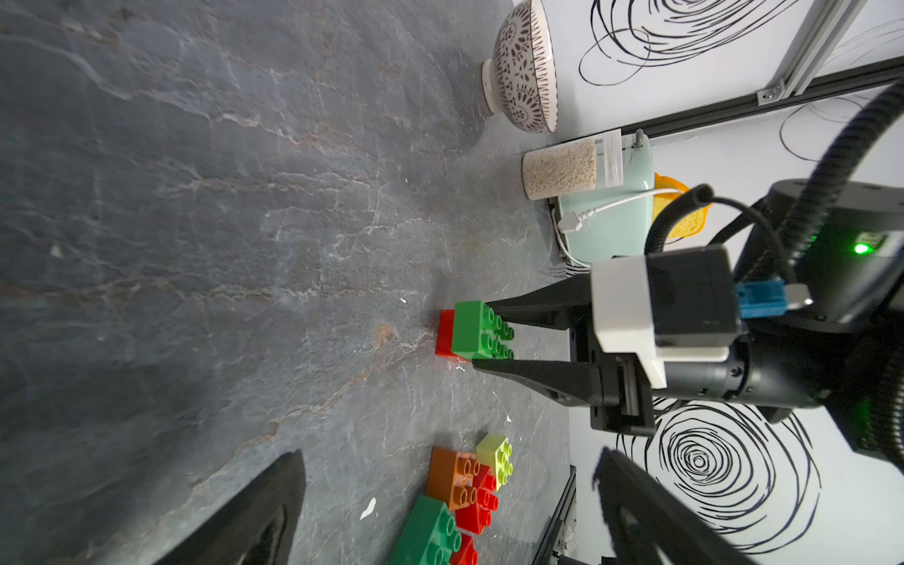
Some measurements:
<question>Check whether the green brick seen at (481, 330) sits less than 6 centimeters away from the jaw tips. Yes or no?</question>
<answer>No</answer>
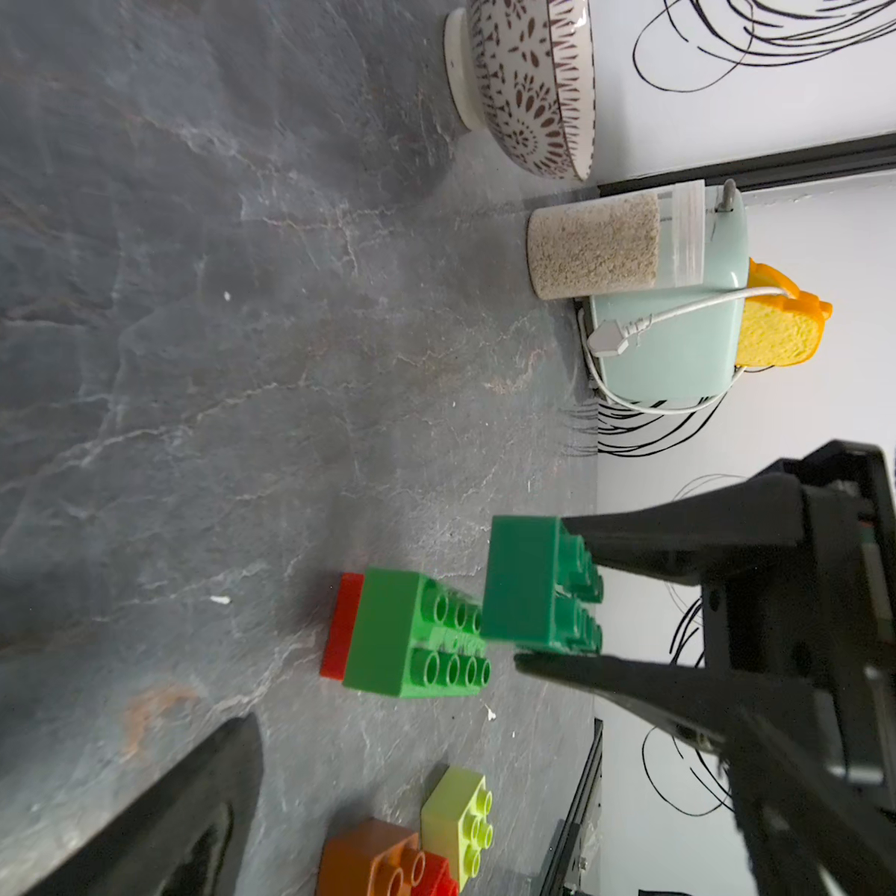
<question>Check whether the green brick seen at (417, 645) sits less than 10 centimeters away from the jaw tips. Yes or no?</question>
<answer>Yes</answer>
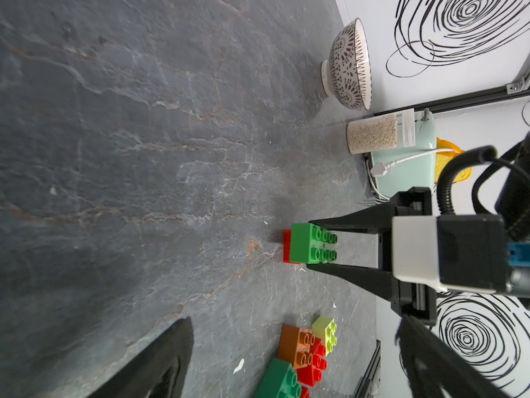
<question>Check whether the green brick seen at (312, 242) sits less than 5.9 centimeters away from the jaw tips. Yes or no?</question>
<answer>No</answer>
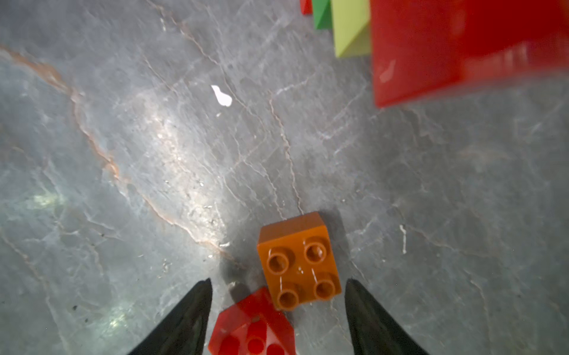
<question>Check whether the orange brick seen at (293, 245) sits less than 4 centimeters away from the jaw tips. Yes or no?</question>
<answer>Yes</answer>
